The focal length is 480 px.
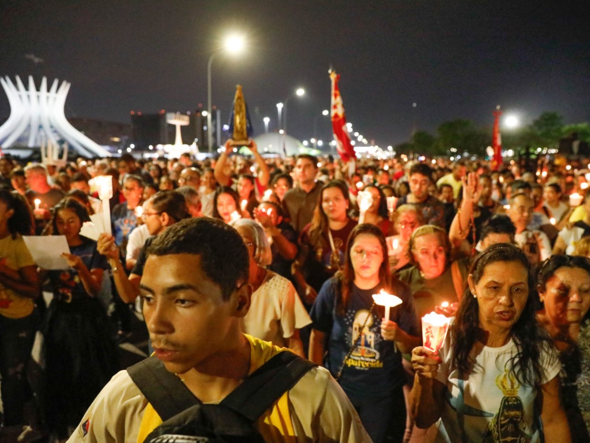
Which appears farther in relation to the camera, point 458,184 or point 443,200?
point 458,184

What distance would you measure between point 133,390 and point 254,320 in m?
1.78

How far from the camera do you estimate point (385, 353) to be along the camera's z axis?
3481 mm

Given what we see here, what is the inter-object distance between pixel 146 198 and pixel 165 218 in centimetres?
332

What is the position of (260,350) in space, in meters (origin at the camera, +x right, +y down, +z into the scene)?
(-0.12, 0.46, 1.69)

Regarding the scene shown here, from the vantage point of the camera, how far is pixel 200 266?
1488 mm

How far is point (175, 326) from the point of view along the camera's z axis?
57.3 inches

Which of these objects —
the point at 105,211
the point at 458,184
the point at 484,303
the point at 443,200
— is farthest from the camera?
the point at 458,184

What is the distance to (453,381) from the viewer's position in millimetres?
2576

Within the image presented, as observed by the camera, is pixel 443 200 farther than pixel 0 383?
Yes

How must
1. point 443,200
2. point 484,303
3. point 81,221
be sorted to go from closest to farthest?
point 484,303 → point 81,221 → point 443,200

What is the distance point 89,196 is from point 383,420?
654 cm

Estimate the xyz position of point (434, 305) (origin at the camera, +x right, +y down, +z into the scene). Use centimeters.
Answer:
(117, 70, 401)

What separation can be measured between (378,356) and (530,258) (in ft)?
8.92

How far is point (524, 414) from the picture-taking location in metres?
2.47

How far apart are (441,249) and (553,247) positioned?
9.26 feet

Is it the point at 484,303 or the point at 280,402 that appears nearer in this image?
the point at 280,402

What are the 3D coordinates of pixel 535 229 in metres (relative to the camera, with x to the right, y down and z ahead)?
(3.26, 0.11, 6.43)

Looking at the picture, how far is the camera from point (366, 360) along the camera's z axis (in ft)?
11.3

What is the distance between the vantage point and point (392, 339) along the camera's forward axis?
305 centimetres

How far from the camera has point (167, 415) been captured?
149cm

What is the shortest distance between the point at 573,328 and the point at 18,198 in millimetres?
4754

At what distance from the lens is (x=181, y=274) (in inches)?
57.9
